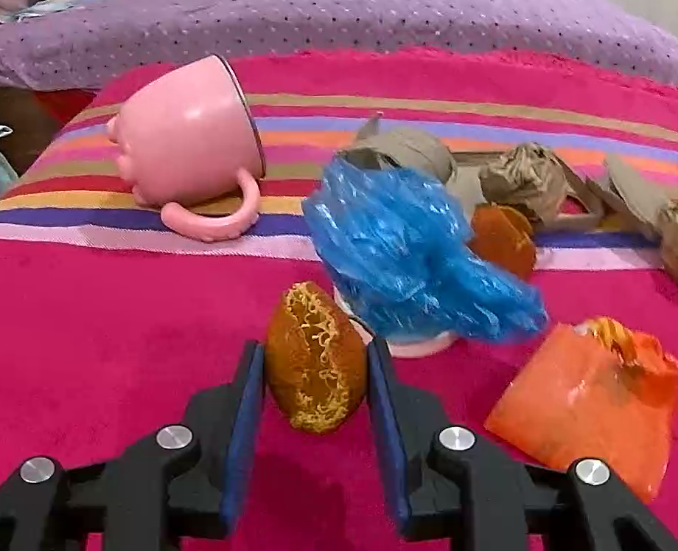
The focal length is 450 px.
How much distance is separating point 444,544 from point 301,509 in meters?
0.05

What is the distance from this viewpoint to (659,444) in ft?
0.40

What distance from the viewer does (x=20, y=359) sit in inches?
6.52

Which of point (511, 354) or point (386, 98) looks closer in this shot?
point (511, 354)

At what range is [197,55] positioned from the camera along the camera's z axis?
91.1cm

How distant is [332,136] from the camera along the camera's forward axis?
30.1 cm

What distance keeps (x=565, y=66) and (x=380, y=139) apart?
0.30 meters

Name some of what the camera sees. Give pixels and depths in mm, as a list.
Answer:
- crumpled blue plastic bag (410, 252): 150 mm
- orange plastic bag (586, 407): 137 mm
- striped pink blanket (93, 333): 180 mm
- pink mug (189, 141): 213 mm

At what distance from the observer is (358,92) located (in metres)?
0.34

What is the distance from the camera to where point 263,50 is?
0.90 meters

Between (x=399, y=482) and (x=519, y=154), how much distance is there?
19.2 cm

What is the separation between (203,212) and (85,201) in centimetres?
8.4

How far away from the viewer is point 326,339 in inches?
4.29

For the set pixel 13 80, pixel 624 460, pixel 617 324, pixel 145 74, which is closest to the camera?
pixel 624 460

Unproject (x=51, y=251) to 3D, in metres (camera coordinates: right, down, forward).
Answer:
(-0.160, -0.011, 0.218)

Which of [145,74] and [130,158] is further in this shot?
[145,74]

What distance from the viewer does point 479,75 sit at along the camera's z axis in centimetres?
35.7

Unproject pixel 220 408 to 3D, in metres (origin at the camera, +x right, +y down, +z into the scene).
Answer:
(-0.023, 0.027, 0.087)
